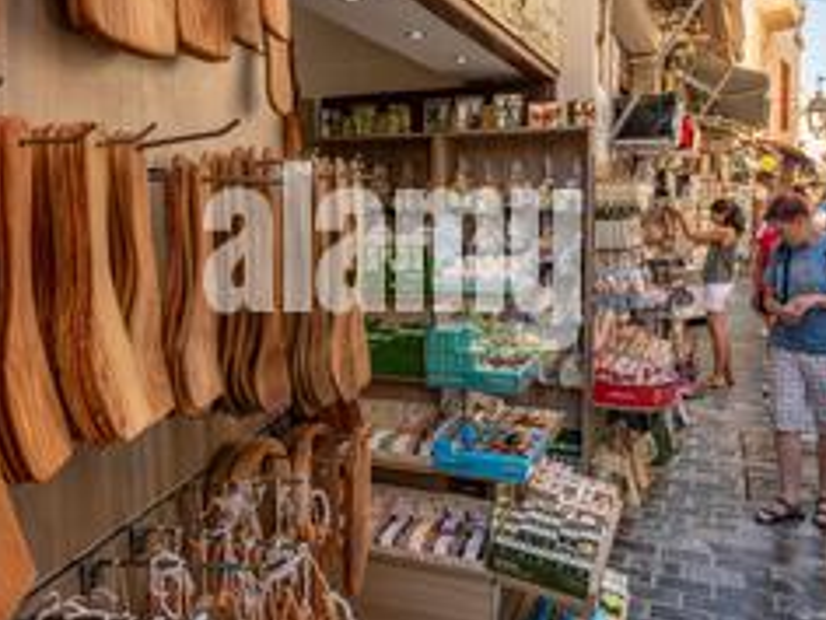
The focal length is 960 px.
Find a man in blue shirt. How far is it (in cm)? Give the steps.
Pixel: (813, 355)
Endpoints: (806, 201), (817, 523)
Size in pixels = sqrt((817 - 806)^2 + (523 - 201)^2) = 322 px
Real size ≈ 145.2 cm
Depth = focal length * real size / size in pixels = 960 * 145.2 / 322 = 432.9 cm
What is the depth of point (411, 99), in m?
5.36
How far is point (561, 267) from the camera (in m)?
4.72
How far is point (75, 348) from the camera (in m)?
1.54
